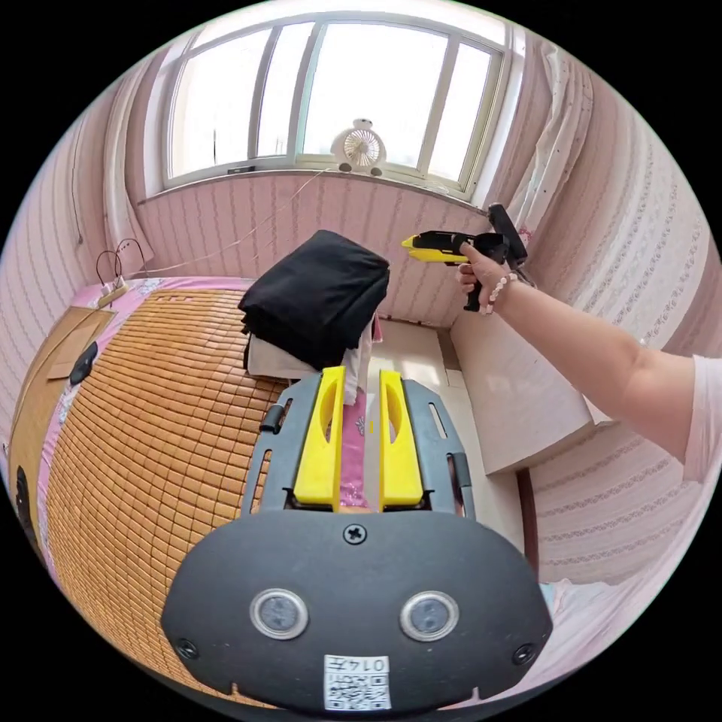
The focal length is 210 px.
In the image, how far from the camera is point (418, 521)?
0.158ft

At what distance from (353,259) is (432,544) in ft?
1.733

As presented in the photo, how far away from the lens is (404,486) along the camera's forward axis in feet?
0.208

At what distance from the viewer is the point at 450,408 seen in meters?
1.200

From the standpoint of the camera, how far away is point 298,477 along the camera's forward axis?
0.065 m

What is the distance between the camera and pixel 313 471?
0.067m

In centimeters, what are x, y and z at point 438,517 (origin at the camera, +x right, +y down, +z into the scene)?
(2.2, 4.2, 4.9)

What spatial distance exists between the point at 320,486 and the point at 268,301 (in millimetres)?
404

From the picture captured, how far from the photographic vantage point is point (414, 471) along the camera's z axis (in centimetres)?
6.8

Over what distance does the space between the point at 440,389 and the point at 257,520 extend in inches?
52.64

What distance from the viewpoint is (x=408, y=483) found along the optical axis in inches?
2.54

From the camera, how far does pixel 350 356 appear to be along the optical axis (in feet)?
1.563

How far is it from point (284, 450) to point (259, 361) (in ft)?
1.426

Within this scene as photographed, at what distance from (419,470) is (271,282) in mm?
468

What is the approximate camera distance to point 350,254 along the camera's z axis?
47.3 centimetres

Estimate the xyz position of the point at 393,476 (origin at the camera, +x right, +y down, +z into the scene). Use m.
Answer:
(0.011, 0.037, 0.066)

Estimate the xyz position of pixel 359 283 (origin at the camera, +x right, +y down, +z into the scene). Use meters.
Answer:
(-0.006, -0.189, 0.450)
